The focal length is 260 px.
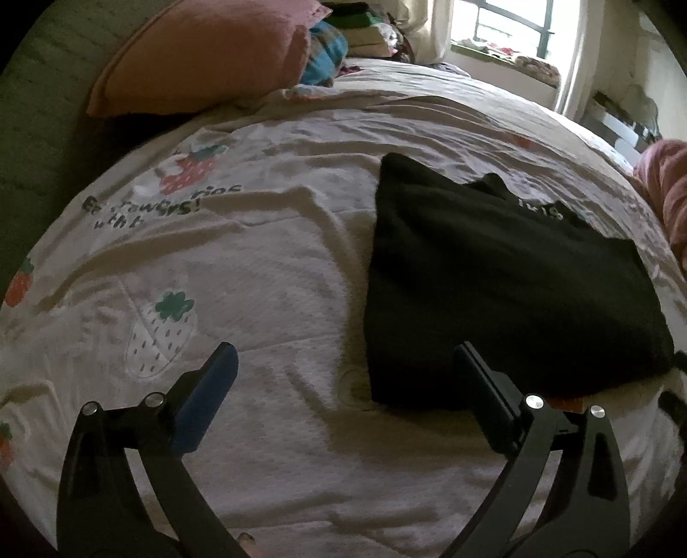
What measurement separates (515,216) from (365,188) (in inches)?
6.34

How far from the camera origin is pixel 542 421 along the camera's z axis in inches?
2.03

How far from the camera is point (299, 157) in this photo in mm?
296

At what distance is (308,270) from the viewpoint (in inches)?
7.81

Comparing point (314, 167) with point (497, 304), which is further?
point (314, 167)

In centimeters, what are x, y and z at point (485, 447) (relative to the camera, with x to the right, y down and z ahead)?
(8.4, 10.2, 11.4)

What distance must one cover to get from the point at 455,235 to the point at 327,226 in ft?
0.351

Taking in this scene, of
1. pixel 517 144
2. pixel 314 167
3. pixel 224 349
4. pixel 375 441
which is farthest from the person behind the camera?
pixel 517 144

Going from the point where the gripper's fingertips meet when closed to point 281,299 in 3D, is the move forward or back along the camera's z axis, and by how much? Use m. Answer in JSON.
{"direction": "forward", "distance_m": 0.050}

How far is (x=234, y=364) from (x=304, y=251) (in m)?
0.122

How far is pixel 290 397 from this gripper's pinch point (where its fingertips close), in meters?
0.046

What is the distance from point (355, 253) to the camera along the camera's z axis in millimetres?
211

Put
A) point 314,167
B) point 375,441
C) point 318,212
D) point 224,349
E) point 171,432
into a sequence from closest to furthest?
point 171,432 → point 224,349 → point 375,441 → point 318,212 → point 314,167

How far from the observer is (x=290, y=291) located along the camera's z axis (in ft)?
0.608

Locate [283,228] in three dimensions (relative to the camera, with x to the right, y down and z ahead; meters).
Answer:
(-0.051, -0.039, 0.222)

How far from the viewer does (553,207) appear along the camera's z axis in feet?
0.846

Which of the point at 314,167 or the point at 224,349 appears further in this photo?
the point at 314,167

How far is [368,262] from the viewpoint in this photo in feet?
0.676

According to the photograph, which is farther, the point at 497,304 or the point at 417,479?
the point at 497,304

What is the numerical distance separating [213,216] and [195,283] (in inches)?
3.05

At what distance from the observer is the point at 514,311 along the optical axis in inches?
5.97

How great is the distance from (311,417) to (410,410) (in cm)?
5.6

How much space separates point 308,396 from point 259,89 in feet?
1.601

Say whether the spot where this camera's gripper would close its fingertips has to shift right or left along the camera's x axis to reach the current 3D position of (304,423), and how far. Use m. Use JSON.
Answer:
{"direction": "left", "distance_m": 0.021}

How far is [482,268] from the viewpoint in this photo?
0.570ft

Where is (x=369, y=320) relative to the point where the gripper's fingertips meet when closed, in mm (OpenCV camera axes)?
(16, -7, 26)

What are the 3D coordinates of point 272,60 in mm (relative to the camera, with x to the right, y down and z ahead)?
(-127, -383, 348)
